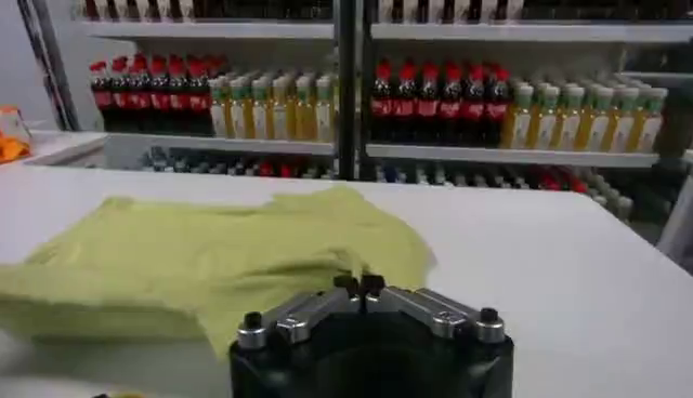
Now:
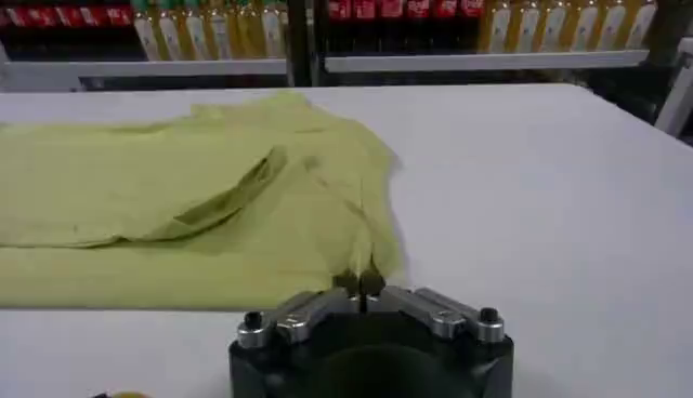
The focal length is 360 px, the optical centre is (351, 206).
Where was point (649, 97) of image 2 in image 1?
[663, 194]
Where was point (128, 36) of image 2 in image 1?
[203, 117]
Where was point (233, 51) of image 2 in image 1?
[288, 134]
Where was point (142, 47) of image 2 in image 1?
[213, 126]
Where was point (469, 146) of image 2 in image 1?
[492, 247]
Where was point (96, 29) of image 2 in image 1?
[179, 111]
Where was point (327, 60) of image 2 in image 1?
[368, 146]
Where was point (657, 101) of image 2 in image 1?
[671, 200]
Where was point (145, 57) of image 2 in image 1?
[214, 135]
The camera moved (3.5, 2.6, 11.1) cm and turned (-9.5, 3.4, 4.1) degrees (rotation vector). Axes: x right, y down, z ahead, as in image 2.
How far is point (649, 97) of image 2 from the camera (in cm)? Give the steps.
Match in image 1: (663, 194)
Lens distortion: small
With the camera's turn undone = (663, 194) rotated by (9.5, -3.4, -4.1) degrees = (631, 114)
Disparity in x = 631 - 649 = -18 px
Pixels from centre = 631 - 351 = 280 px
Depth = (focal length * move right - pixels from centre * move ahead) / disparity = (360 * 3.5 - 280 * 11.1) / (-18) = (1260 - 3108) / (-18) = -1848 / (-18) = 102.7 cm
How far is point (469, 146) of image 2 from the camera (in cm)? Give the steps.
Match in image 1: (492, 247)
Lens distortion: small
With the camera's turn undone = (492, 247) rotated by (9.5, -3.4, -4.1) degrees = (468, 178)
Disparity in y = 178 - 146 = 32 px
Pixels from centre = 178 - 206 = -28 px
Depth = (focal length * move down - pixels from centre * move ahead) / disparity = (360 * 2.6 - (-28) * 11.1) / 32 = (936 - (-310.8)) / 32 = 1246.8 / 32 = 39.0 cm
